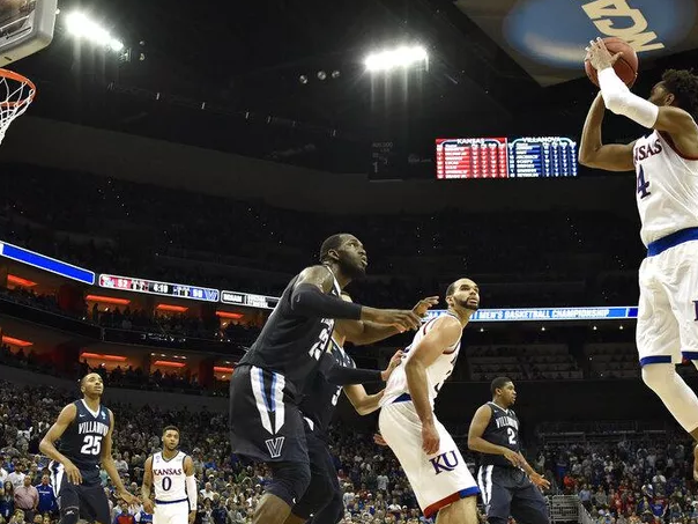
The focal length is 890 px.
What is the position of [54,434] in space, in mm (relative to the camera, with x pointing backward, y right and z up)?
(-9037, -2980, -1747)

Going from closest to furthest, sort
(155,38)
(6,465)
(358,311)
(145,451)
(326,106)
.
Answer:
(358,311)
(6,465)
(145,451)
(155,38)
(326,106)

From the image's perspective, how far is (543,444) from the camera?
3216 centimetres

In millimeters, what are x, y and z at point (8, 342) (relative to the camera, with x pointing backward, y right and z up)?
(-33141, -12604, -3003)

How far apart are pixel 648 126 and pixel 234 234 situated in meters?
31.0

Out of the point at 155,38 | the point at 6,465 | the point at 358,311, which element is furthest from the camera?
the point at 155,38

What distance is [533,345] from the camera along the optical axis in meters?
35.2

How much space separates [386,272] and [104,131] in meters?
12.2

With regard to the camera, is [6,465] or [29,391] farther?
[29,391]

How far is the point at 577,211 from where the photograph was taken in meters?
37.0

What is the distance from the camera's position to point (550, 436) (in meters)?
32.6

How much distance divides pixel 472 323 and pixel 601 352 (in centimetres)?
539

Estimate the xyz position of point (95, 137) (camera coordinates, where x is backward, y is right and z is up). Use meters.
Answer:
(-34.26, -9.70, 4.77)

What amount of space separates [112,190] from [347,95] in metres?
9.76

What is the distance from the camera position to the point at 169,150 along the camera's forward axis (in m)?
35.5

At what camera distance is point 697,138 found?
17.3 feet

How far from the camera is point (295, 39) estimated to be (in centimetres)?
2822

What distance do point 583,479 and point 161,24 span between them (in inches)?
763

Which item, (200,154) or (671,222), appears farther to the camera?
(200,154)

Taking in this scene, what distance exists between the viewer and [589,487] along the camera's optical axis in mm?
26651

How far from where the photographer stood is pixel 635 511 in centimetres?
2466

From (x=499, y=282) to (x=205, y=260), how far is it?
1161 centimetres

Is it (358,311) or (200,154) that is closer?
(358,311)
